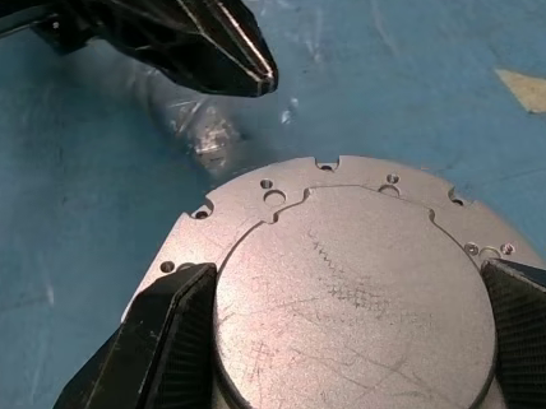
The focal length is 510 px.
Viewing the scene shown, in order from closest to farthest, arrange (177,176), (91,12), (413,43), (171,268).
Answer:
(171,268), (91,12), (177,176), (413,43)

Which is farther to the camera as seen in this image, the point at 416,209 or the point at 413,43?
the point at 413,43

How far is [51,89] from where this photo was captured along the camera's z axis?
0.680ft

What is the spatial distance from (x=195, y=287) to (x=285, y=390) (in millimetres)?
23

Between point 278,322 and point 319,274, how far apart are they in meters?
0.01

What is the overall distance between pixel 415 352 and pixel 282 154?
105 mm

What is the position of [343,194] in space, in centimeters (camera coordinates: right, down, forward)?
(1.6, -0.2, 11.1)

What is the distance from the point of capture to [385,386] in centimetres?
8.2

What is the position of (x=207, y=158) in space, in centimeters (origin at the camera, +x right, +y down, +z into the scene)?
(-2.3, -1.6, 17.9)

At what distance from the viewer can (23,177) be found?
0.18 metres

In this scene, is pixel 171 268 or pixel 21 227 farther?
pixel 21 227

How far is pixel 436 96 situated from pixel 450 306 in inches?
4.81

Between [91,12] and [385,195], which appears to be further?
[91,12]

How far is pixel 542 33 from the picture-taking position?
0.22 m

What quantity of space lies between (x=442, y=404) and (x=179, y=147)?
0.433 feet

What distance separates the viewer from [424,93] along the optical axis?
195mm

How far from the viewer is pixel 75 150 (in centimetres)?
18.5

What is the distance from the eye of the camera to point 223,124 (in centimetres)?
19.1

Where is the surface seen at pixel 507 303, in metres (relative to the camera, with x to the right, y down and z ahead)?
(0.043, 0.018, 0.089)

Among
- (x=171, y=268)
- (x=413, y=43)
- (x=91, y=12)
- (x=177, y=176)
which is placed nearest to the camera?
(x=171, y=268)

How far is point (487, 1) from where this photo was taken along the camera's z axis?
0.23m

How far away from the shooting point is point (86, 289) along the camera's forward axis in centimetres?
14.6

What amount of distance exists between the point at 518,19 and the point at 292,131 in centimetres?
12.2
